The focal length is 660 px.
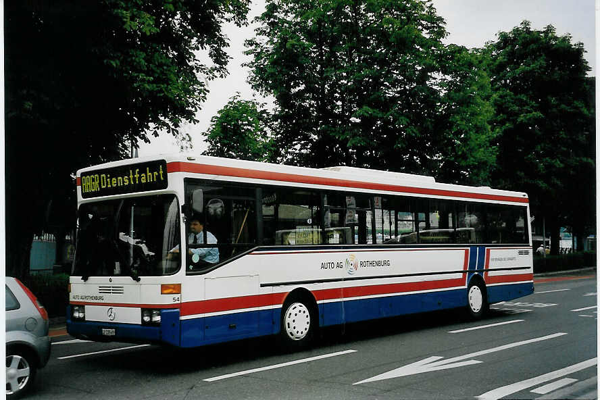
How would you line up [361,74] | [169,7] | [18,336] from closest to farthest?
1. [18,336]
2. [169,7]
3. [361,74]

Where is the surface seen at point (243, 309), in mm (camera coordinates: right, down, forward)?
(-810, 1575, 9469)

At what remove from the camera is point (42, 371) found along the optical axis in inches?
347

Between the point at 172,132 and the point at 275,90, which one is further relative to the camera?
the point at 275,90

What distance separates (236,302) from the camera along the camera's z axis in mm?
9359

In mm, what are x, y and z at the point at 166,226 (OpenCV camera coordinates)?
(-1763, 344, 8719)

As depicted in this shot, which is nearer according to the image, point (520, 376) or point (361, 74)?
point (520, 376)

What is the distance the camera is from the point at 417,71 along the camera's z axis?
887 inches

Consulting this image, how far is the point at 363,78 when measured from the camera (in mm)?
22531

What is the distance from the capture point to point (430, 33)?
24234mm

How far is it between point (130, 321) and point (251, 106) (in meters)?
11.2

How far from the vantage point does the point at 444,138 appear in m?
24.2

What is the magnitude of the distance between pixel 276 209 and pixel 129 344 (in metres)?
3.73

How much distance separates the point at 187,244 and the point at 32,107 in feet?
21.2

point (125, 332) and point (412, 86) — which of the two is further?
point (412, 86)

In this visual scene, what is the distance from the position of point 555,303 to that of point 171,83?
11754mm

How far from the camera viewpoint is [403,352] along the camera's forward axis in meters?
10.2

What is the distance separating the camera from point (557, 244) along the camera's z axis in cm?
3819

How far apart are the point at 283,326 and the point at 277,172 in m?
2.39

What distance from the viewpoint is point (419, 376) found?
822 centimetres

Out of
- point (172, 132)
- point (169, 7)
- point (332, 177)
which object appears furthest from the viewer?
point (172, 132)

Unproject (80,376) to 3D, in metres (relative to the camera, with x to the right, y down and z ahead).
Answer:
(-2.84, 2.28, 8.55)

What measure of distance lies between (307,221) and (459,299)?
16.5 ft
